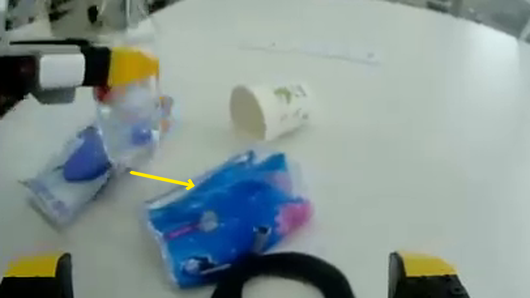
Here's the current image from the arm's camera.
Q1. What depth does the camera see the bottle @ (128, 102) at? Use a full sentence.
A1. The image puts the bottle @ (128, 102) at a depth of 20.7 centimeters.

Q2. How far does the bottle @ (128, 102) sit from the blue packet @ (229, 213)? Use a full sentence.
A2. The bottle @ (128, 102) lies at a distance from the blue packet @ (229, 213) of about 12.0 centimeters.

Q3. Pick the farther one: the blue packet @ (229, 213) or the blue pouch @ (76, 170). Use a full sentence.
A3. Between the blue packet @ (229, 213) and the blue pouch @ (76, 170), the greater distance from the camera belongs to the blue pouch.

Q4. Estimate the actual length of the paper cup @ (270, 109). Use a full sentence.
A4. The estimate for the length of the paper cup @ (270, 109) is 8.7 centimeters.

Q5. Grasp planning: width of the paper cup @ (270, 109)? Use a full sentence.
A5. A grasp on the paper cup @ (270, 109) requires a jaw opening of about 5.4 centimeters.

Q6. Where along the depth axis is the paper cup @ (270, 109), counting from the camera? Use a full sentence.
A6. As far as I can tell, the paper cup @ (270, 109) is 26.2 centimeters from the camera.

